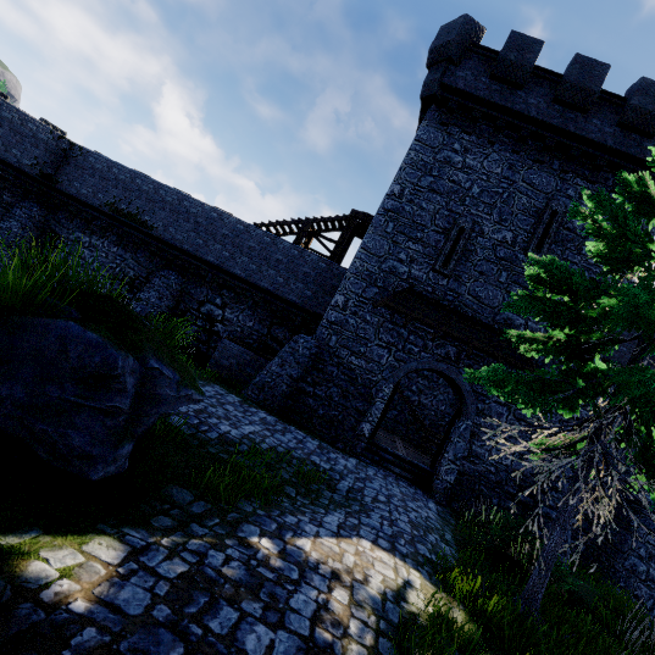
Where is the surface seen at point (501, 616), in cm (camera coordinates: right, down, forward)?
(258, 427, 558)

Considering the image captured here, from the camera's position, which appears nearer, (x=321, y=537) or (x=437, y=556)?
(x=321, y=537)

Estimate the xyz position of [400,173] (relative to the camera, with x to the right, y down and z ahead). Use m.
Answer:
(2.95, -6.13, 15.49)

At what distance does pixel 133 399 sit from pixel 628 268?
28.7ft

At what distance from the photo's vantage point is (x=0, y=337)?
4.01 meters

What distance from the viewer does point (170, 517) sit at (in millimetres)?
4668

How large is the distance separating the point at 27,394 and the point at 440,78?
669 inches

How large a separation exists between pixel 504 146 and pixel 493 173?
1200 millimetres

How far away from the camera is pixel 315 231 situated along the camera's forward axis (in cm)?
2138

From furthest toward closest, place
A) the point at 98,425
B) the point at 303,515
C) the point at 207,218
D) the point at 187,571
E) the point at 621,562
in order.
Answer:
1. the point at 207,218
2. the point at 621,562
3. the point at 303,515
4. the point at 98,425
5. the point at 187,571

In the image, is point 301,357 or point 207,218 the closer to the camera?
point 301,357

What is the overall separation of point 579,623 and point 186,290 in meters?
18.8

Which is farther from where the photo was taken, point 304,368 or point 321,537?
point 304,368

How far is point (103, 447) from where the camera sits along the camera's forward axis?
4.17 metres

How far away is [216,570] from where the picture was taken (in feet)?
13.0

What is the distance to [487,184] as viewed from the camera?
586 inches

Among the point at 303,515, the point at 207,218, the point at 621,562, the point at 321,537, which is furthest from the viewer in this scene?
the point at 207,218

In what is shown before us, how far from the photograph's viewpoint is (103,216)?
2057 centimetres

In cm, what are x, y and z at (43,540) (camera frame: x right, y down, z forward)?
(-234, 177, 335)

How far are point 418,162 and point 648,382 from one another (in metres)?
13.1

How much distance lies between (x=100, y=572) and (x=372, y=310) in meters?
12.4

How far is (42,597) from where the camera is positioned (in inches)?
111

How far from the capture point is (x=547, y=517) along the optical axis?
41.2 ft
